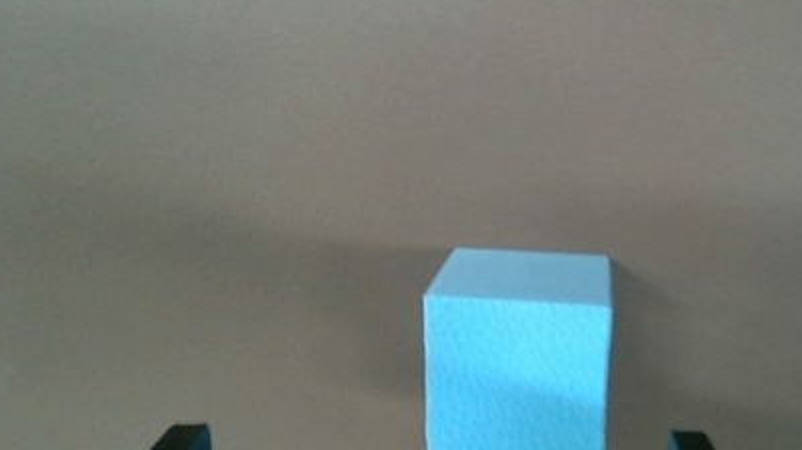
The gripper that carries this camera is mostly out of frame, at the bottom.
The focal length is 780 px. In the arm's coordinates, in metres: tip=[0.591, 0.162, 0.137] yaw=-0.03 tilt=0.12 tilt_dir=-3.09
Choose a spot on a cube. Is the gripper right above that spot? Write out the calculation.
Cube: pixel (521, 361)
Where the gripper would land: (490, 327)
Error right in the image ≈ 0.010 m
Error up in the image ≈ -0.011 m
Image right, in the arm's axes = (cos(yaw), sin(yaw)) = (cos(-0.03), sin(-0.03)) = (1.000, -0.030)
Image up, in the arm's axes = (-sin(yaw), cos(yaw)) = (0.030, 1.000)
Move = error right × image right + error up × image up = 0.010 × (1.000, -0.030) + (-0.011) × (0.030, 1.000) = (0.010, -0.011) m
Goal = tip + move = (0.591, 0.162) + (0.010, -0.011) = (0.601, 0.151) m
Distance to move = √(0.010² + (-0.011)²) = 0.015 m
Lined up (within 0.02 m)? 0.015 < 0.02, so yes
